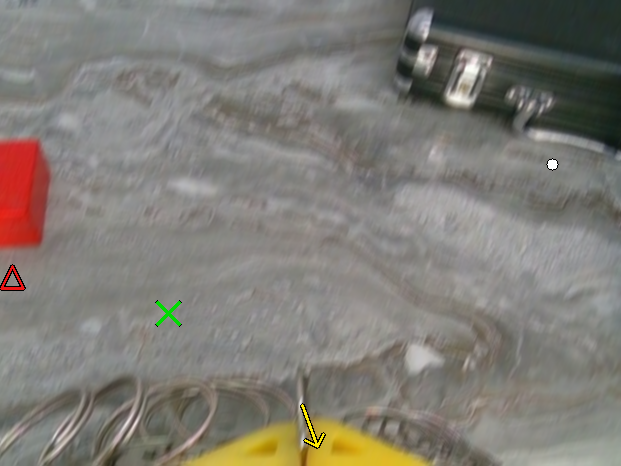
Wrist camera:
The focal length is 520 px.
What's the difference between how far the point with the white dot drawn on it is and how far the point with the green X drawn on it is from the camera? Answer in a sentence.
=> Subtracting the depth of the point with the green X drawn on it from that of the point with the white dot drawn on it gives 0.119 m.
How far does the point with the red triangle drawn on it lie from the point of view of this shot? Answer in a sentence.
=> In camera coordinates, the point with the red triangle drawn on it has a depth of 0.285 m.
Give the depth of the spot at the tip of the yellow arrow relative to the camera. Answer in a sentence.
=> The distance between the lens and the spot at the tip of the yellow arrow is 0.078 m.
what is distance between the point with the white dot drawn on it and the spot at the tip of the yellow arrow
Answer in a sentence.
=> A straight line from the point with the white dot drawn on it to the spot at the tip of the yellow arrow would be 0.382 m long.
